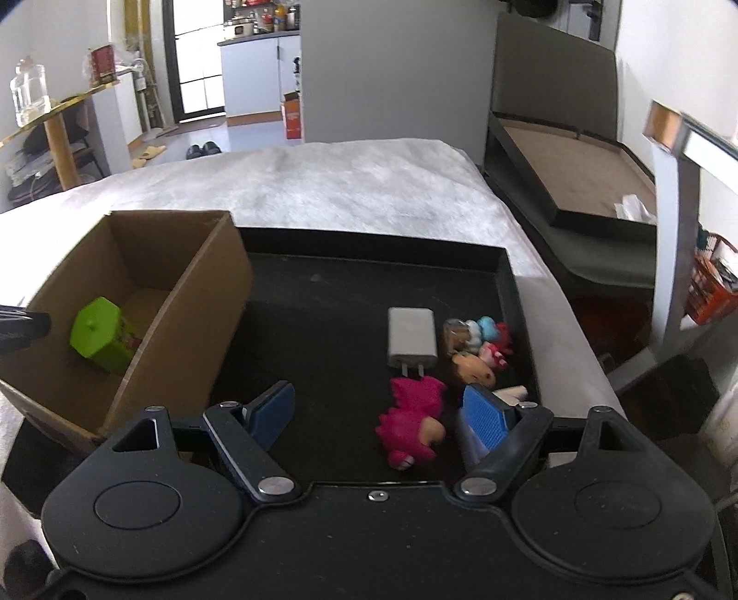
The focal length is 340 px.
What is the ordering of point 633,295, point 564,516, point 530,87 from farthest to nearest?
point 530,87
point 633,295
point 564,516

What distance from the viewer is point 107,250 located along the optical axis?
24.0 centimetres

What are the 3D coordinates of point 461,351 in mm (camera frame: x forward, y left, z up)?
(245, -61, -35)

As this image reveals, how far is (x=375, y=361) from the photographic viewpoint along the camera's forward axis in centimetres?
25.3

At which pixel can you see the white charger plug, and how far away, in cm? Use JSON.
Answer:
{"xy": [412, 339], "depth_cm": 24.8}

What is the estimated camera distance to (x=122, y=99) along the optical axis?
172.6 centimetres

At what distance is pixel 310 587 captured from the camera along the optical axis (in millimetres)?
34

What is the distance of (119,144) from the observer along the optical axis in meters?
1.296

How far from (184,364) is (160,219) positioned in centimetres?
13.4

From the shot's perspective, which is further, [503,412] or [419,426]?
[419,426]

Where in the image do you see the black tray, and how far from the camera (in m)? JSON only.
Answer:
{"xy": [369, 259], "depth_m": 0.333}

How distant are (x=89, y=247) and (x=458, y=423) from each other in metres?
0.328

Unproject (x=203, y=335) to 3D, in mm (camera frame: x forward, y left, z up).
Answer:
(199, 112, -21)

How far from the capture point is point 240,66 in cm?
191.9

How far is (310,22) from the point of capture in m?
1.014

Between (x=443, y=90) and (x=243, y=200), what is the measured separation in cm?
122.5

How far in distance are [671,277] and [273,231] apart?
0.437 metres

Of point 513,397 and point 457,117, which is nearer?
point 513,397

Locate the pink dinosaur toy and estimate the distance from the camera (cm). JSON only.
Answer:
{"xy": [413, 423], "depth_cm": 19.2}

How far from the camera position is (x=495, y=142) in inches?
24.14
